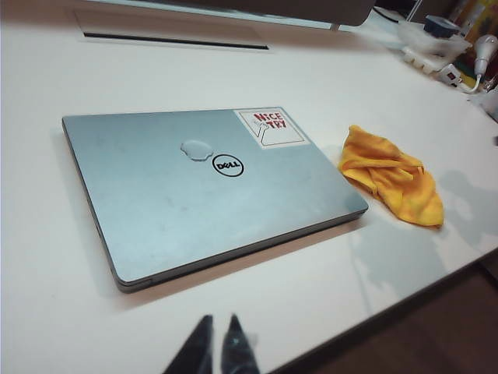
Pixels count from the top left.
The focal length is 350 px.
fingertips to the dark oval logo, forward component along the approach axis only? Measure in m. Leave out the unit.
0.332
